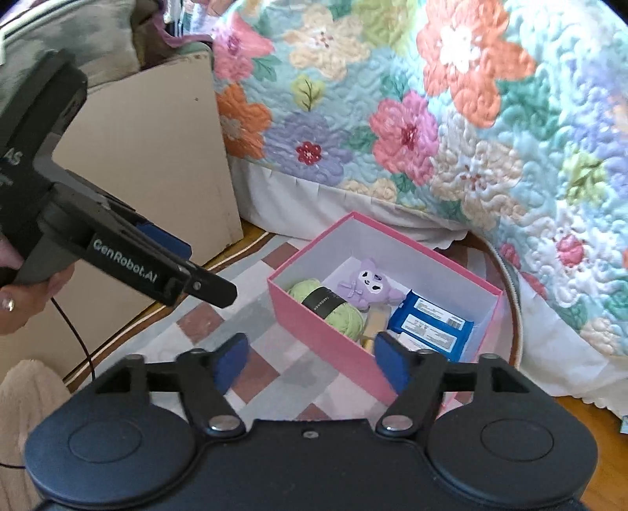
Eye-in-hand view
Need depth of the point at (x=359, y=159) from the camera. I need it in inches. roughly 18.9 in
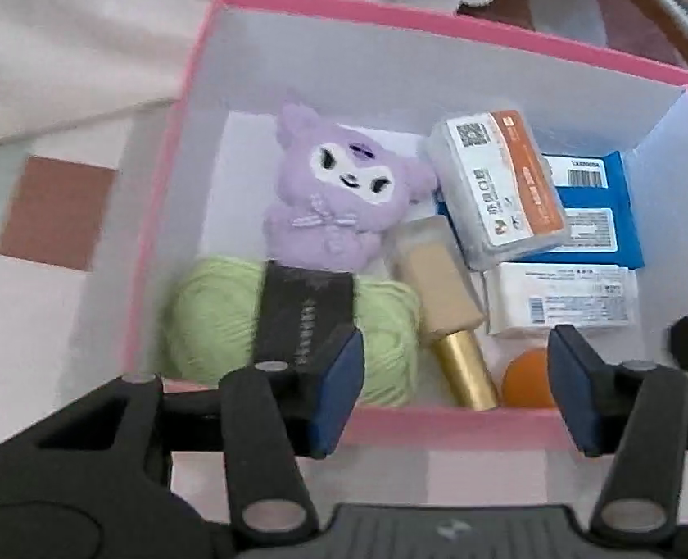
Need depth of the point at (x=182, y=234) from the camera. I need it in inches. roughly 11.7 in
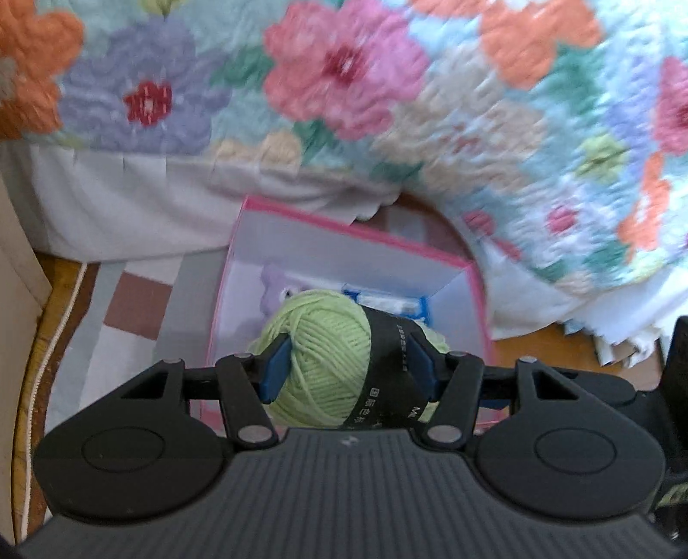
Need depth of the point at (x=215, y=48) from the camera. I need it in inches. roughly 7.8 in
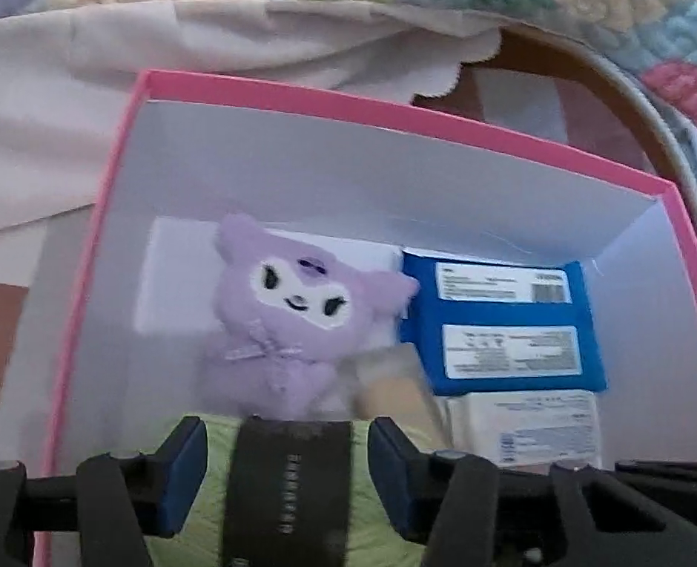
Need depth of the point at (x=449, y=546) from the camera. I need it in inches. roughly 2.8 in
